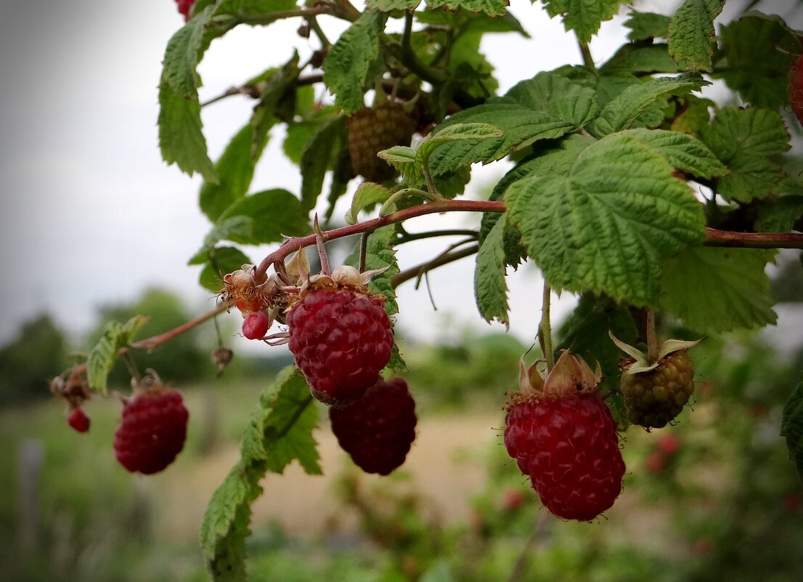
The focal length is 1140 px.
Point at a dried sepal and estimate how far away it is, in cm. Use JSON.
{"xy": [643, 358], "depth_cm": 20.1}
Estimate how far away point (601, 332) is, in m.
0.23
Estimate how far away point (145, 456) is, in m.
0.28
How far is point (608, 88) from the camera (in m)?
0.23
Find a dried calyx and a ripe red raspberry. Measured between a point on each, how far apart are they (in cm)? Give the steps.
Dried calyx: pixel (555, 379), depth ≈ 20.5 cm
Ripe red raspberry: pixel (565, 439), depth ≈ 19.8 cm
Offset in the image plane ≈ 1.0 cm
Depth offset = 20.5 - 19.8 = 0.7 cm
Total distance = √(offset in the image plane² + depth offset²) = √(1.0² + 0.7²) = 1.2 cm
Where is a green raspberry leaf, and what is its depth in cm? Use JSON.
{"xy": [607, 219], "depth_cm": 17.2}
